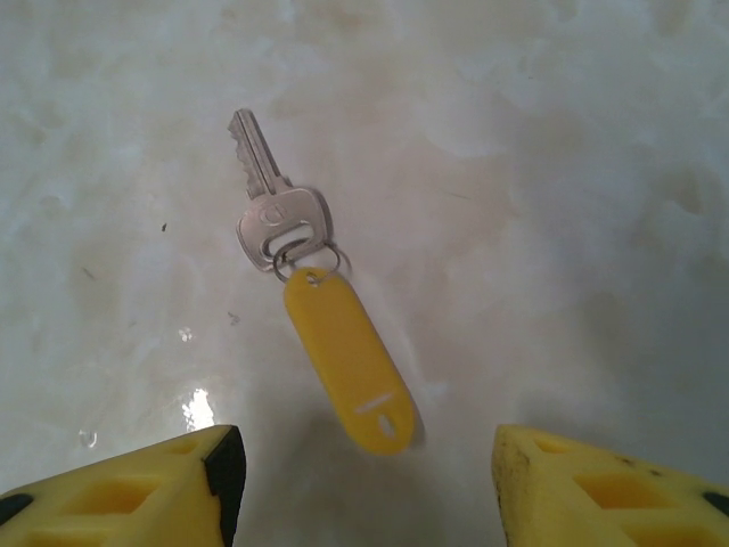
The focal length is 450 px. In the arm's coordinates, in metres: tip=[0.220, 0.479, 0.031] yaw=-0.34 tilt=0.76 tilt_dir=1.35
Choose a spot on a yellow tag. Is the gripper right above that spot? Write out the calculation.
Yellow tag: pixel (360, 378)
Where the gripper would land: (371, 445)
Offset right in the image ≈ -0.002 m
Offset up in the image ≈ 0.015 m
Image right, in the arm's axes = (cos(yaw), sin(yaw)) = (cos(-0.34), sin(-0.34)) = (0.943, -0.333)
Image up, in the arm's axes = (-sin(yaw), cos(yaw)) = (0.333, 0.943)
Move = offset right × image right + offset up × image up = -0.002 × (0.943, -0.333) + 0.015 × (0.333, 0.943) = (0.003, 0.015) m
New position = tip + move = (0.220, 0.479) + (0.003, 0.015) = (0.223, 0.494) m
Length of the move = √(0.003² + 0.015²) = 0.015 m
Lined up (within 0.02 m)? 0.015 < 0.02, so yes
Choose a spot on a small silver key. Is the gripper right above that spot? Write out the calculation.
Small silver key: pixel (281, 207)
Where the gripper would land: (371, 445)
Offset right in the image ≈ -0.026 m
Offset up in the image ≈ 0.063 m
Image right, in the arm's axes = (cos(yaw), sin(yaw)) = (cos(-0.34), sin(-0.34)) = (0.943, -0.333)
Image up, in the arm's axes = (-sin(yaw), cos(yaw)) = (0.333, 0.943)
Move = offset right × image right + offset up × image up = -0.026 × (0.943, -0.333) + 0.063 × (0.333, 0.943) = (-0.004, 0.068) m
New position = tip + move = (0.220, 0.479) + (-0.004, 0.068) = (0.216, 0.547) m
Length of the move = √((-0.004)² + 0.068²) = 0.068 m
Lined up (within 0.02 m)? 0.068 ≥ 0.02, so no
